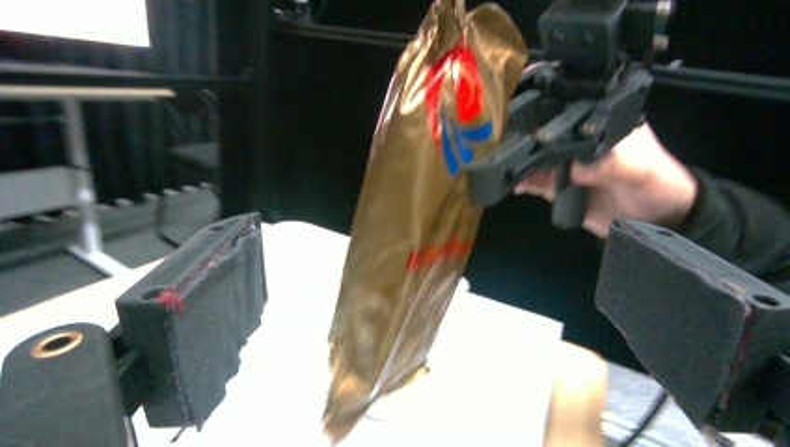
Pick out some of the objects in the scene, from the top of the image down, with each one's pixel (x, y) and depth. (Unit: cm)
white desk: [47, 189], 146.7 cm
white desk: [494, 365], 43.6 cm

